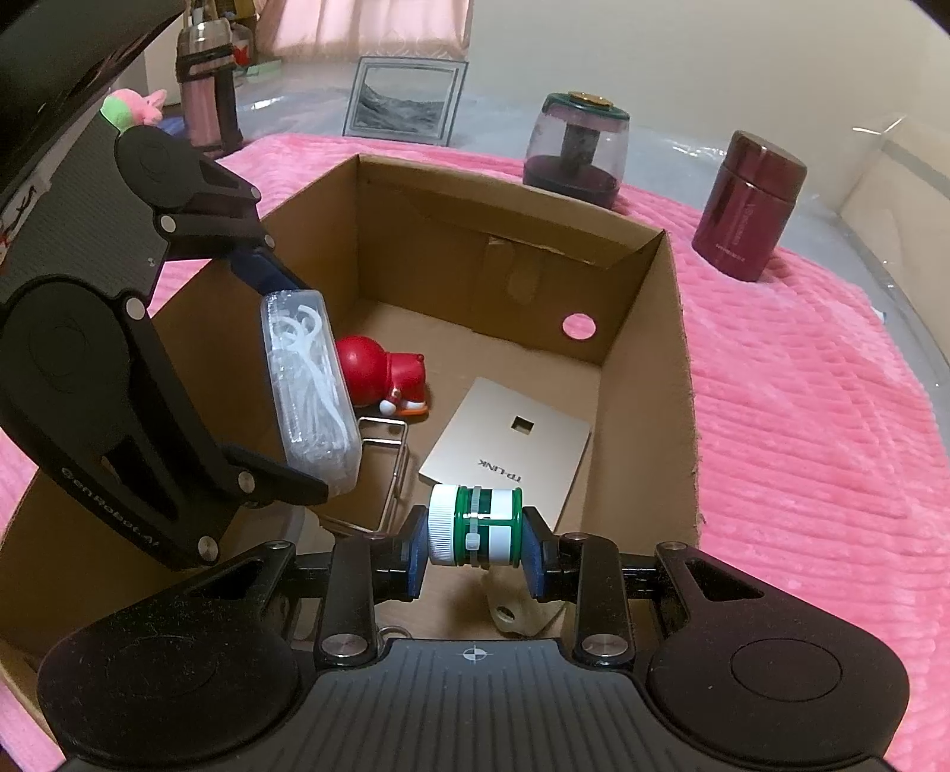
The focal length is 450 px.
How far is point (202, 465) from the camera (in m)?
0.11
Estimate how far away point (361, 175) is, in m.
0.27
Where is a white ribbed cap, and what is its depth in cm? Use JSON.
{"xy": [443, 494], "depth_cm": 14.2}
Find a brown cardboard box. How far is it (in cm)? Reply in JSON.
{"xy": [469, 272], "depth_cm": 30.7}
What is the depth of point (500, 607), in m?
0.19
